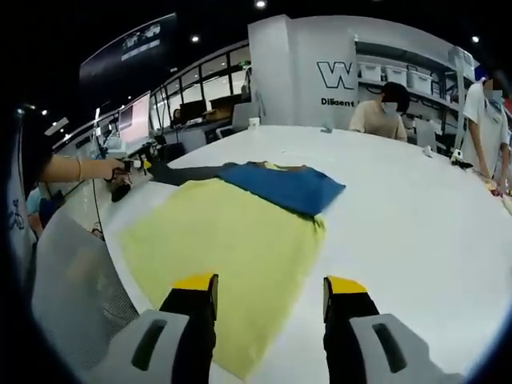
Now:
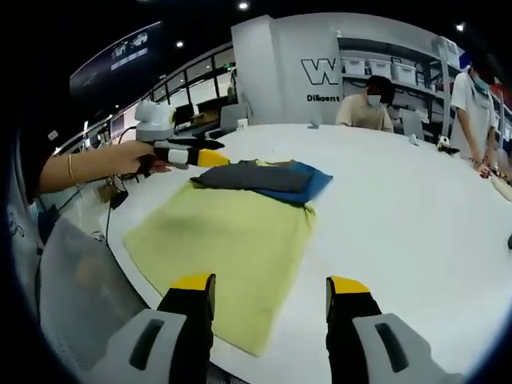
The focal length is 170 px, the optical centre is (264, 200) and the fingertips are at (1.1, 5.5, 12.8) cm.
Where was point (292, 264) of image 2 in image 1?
[298, 277]
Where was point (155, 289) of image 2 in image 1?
[143, 292]
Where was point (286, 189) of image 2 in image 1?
[294, 197]
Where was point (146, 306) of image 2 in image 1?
[134, 309]
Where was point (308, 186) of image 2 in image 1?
[319, 196]
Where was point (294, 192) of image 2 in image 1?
[304, 201]
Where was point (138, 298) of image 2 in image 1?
[128, 300]
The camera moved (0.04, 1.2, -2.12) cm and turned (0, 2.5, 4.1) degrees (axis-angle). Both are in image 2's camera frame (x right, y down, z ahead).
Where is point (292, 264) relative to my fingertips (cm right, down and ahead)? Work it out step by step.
Same point in image 1: (298, 277)
Lens distortion: too large to triangulate
Estimated depth ≈ 20.9 cm
Right of the camera ≈ 3.6 cm
Down from the camera ≈ 8.4 cm
From the fingertips = (right, down, depth) - fingertips = (3.6, 8.4, 20.9) - (1.1, 5.5, 12.8) = (2.5, 2.9, 8.1) cm
If I closed now, would that point be between the fingertips? no
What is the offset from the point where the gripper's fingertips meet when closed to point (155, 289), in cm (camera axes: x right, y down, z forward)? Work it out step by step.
Same point in image 1: (143, 292)
Lens distortion: too large to triangulate
Estimated depth ≈ 18.9 cm
Right of the camera ≈ -16.3 cm
Down from the camera ≈ 13.3 cm
From the fingertips = (right, down, depth) - fingertips = (-16.3, 13.3, 18.9) - (1.1, 5.5, 12.8) = (-17.4, 7.8, 6.1) cm
If I closed now, would that point be between the fingertips? no
